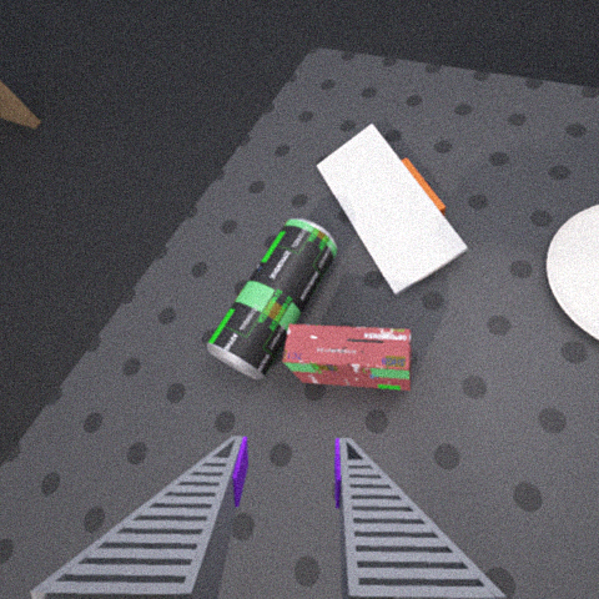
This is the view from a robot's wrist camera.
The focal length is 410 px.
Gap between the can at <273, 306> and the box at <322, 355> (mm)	13
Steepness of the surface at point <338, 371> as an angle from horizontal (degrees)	90
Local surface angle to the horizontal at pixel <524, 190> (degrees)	0
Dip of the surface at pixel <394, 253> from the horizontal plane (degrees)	16
